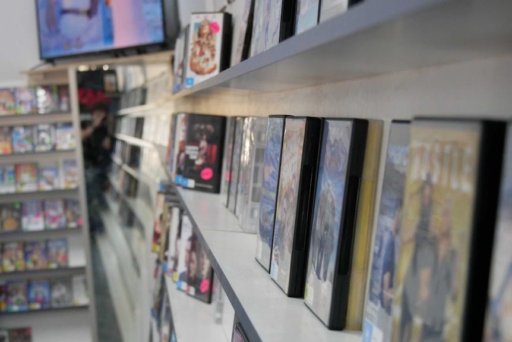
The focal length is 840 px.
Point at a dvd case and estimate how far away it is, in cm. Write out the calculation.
Location: (335, 219)
Edges: (328, 328), (344, 119)
Apparent size = √((344 − 328)² + (328 − 119)²) = 210 px
Physical size ≈ 19.0 cm
Depth = focal length × physical size ÷ apparent size = 840 × 19.0 ÷ 210 = 76.0 cm
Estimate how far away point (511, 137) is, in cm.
54.3
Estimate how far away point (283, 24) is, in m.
0.944
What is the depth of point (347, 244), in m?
0.746
